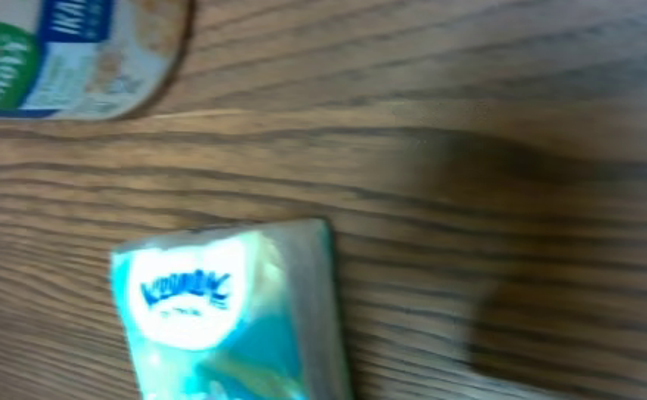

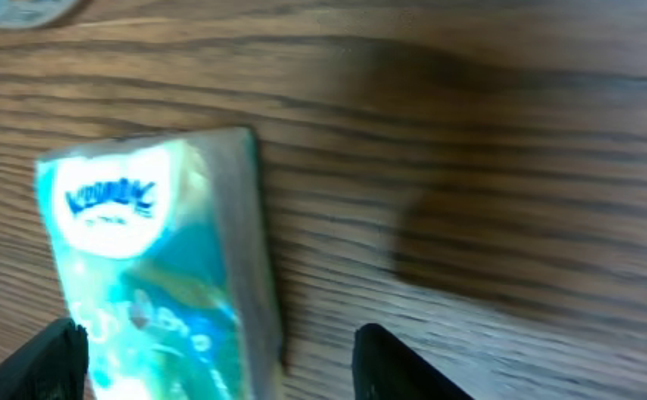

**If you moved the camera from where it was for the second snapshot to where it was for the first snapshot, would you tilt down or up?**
Up.

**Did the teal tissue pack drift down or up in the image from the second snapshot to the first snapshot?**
Down.

